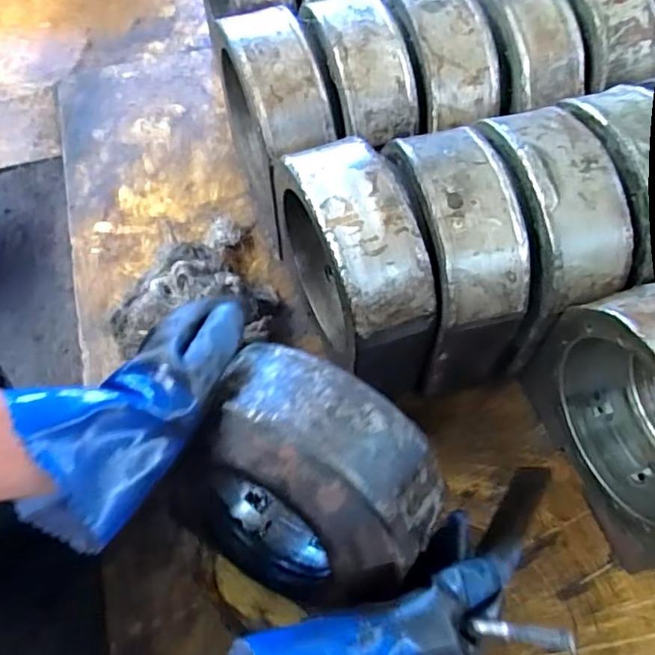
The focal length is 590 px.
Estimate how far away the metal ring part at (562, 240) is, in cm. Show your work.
Opposite edges: (482, 120), (514, 375)
Real size ~ 26.9 cm
Apparent size = sqrt((514 - 482)**2 + (375 - 120)**2) = 257 px
Distance = focal length * real size / apparent size = 590 * 26.9 / 257 = 61.8 cm
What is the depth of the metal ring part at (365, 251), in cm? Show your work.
Opposite edges: (316, 148), (410, 391)
Real size ~ 26.6 cm
Apparent size = sqrt((410 - 316)**2 + (391 - 148)**2) = 261 px
Distance = focal length * real size / apparent size = 590 * 26.6 / 261 = 60.1 cm
